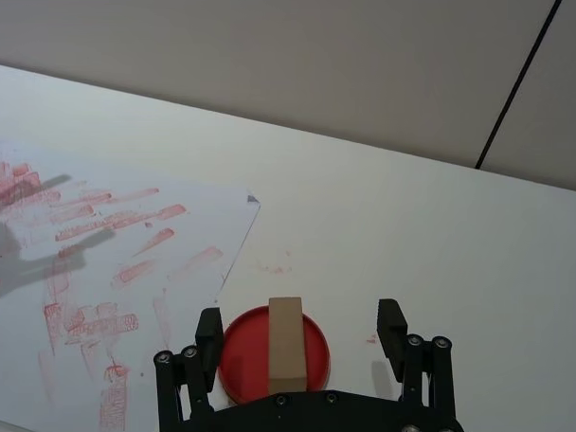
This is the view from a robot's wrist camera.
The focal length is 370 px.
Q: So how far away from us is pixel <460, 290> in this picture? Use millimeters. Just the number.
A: 260
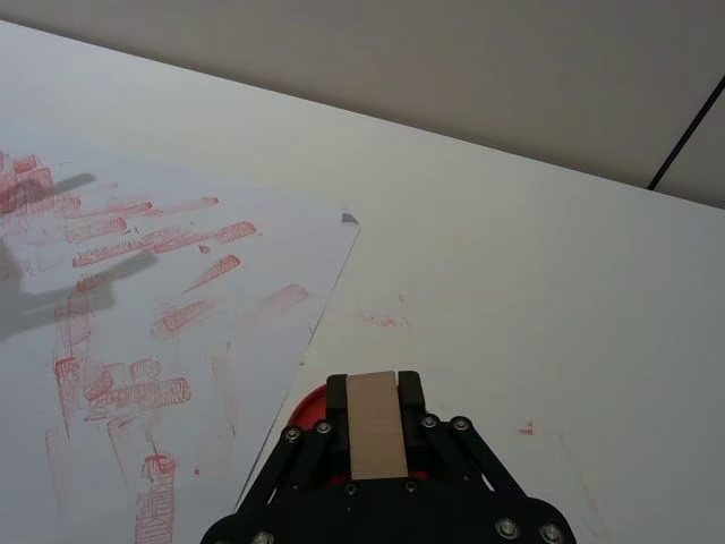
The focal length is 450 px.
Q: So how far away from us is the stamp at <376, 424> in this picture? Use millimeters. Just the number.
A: 146
